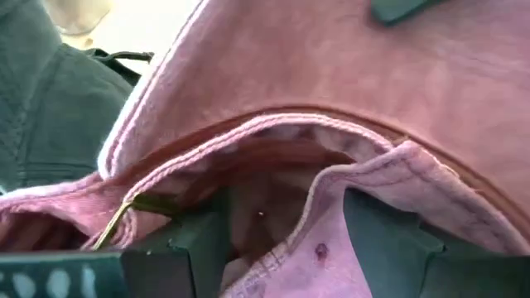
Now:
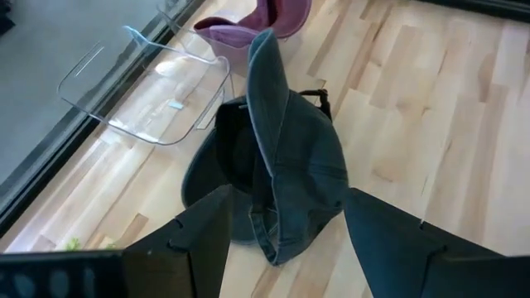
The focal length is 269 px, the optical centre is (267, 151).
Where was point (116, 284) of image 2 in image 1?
on the gripper
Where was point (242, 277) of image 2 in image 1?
out of view
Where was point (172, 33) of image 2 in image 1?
out of view
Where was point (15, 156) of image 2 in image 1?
out of view
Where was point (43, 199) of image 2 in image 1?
out of view
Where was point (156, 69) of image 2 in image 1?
out of view
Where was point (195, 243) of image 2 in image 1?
on the gripper
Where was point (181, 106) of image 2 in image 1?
out of view
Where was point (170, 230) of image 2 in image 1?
on the gripper
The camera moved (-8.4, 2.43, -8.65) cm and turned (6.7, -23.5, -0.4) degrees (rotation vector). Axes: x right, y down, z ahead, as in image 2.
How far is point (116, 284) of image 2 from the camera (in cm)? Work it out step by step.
In image 1: it moves with the camera, so can't triangulate
Estimated depth ≈ 3.7 cm
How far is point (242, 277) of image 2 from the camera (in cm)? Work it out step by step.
In image 1: out of view, so can't triangulate
Estimated depth ≈ 37.6 cm
